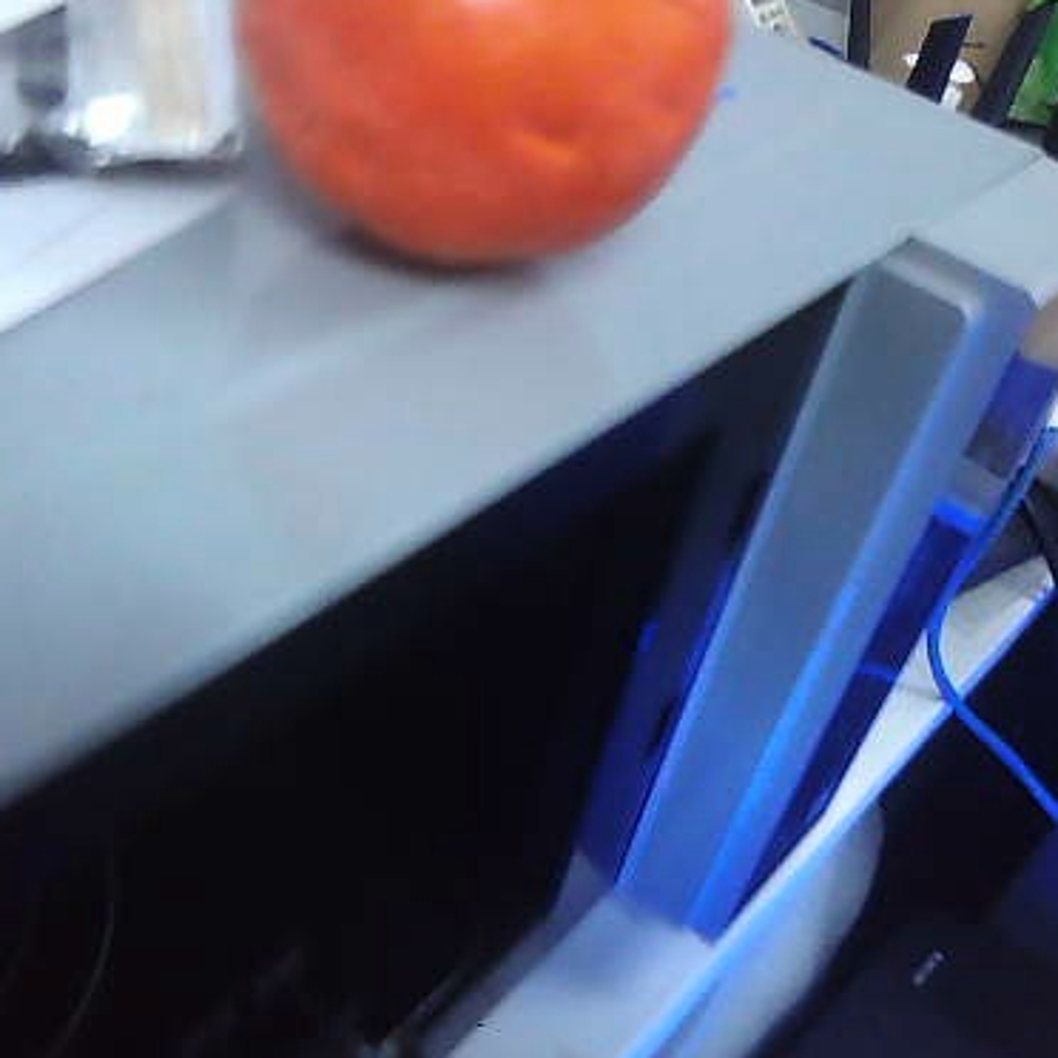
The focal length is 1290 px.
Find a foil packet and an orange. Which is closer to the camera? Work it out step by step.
Foil packet: pixel (95, 12), depth: about 25.0 cm
Orange: pixel (484, 32), depth: about 17.1 cm
Comparison: 17.1 < 25.0
Closer to the camera: orange
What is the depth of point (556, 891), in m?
0.38
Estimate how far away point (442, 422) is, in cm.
19.0
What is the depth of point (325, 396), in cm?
18.9
